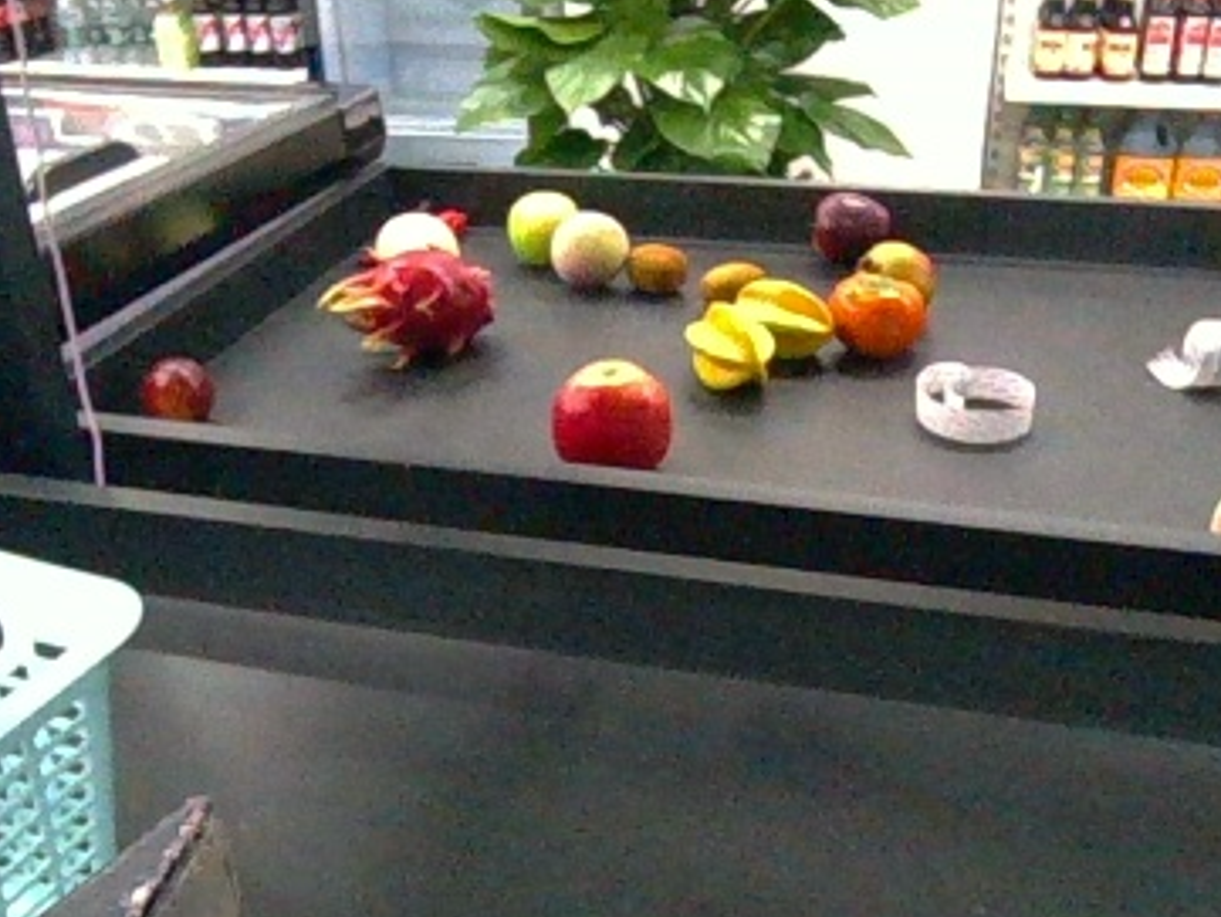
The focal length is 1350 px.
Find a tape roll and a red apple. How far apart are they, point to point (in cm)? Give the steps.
Tape roll: pixel (962, 404), depth ≈ 111.2 cm
Red apple: pixel (610, 411), depth ≈ 101.1 cm
Offset in the image plane ≈ 28.8 cm
Depth offset = 111.2 - 101.1 = 10.1 cm
Total distance = √(offset in the image plane² + depth offset²) = √(28.8² + 10.1²) = 30.5 cm
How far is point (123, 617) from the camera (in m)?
0.56
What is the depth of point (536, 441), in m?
1.09
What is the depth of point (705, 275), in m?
1.42
